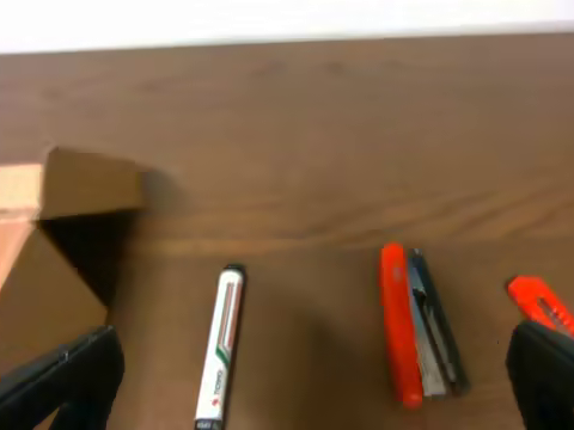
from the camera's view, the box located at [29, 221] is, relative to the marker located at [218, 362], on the left.
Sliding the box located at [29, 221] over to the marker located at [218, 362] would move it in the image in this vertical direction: down.
